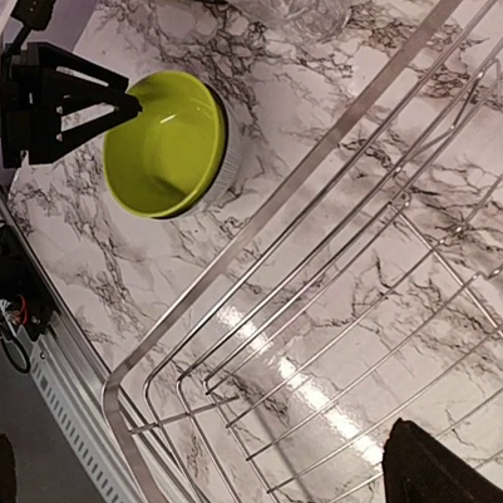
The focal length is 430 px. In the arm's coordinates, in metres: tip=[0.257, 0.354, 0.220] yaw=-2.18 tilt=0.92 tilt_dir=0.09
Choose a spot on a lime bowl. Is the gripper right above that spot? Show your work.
Lime bowl: pixel (164, 154)
Going straight down, the gripper lands at: (405, 367)
Gap right in the picture ≈ -0.175 m
Gap up in the picture ≈ 0.177 m
Picture right, in the arm's axes = (cos(yaw), sin(yaw)) = (cos(-2.18), sin(-2.18)) = (-0.572, -0.820)
Picture up, in the arm's axes = (-sin(yaw), cos(yaw)) = (0.820, -0.572)
Move = gap right × picture right + gap up × picture up = -0.175 × (-0.572, -0.820) + 0.177 × (0.820, -0.572) = (0.245, 0.042) m
Goal = tip + move = (0.257, 0.354) + (0.245, 0.042) = (0.502, 0.396) m
Distance to move = √(0.245² + 0.042²) = 0.249 m
Lined up (within 0.02 m)? 0.249 ≥ 0.02, so no
